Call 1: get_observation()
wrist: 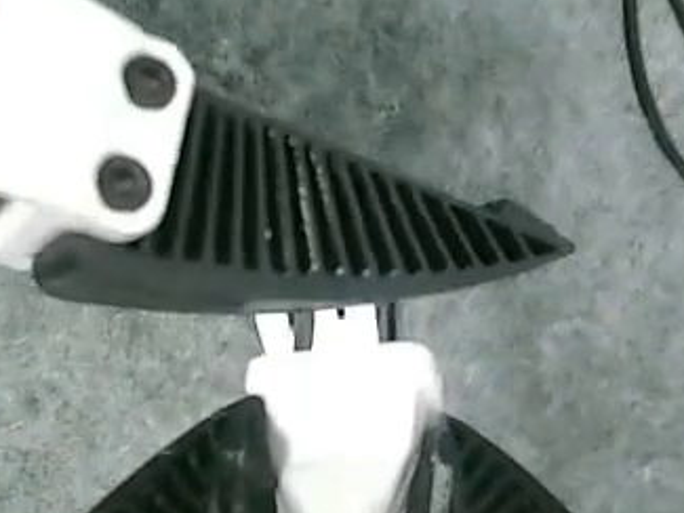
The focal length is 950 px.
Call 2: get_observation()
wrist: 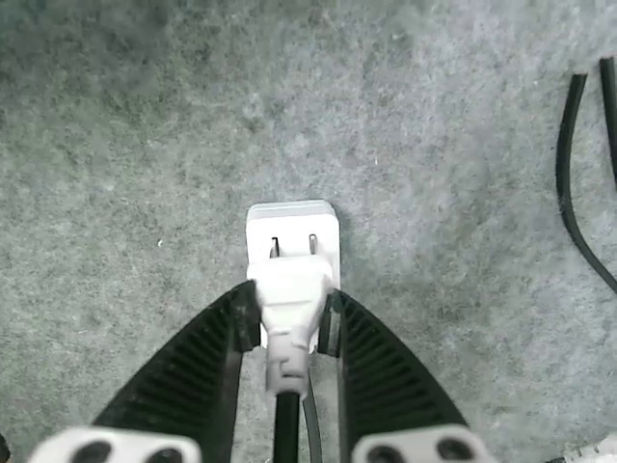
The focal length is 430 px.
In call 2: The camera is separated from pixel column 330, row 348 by 0.116 m.
